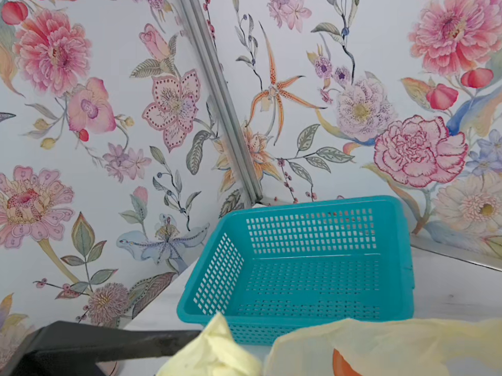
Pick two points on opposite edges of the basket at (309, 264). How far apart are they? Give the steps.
Physical size ≈ 36.3 cm
Edge pixels: (186, 284), (412, 261)
Size in pixels = √((412 - 186)² + (284 - 261)²) = 227 px
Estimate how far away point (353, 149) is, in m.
0.690
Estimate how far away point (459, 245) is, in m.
0.636
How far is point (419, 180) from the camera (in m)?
0.626
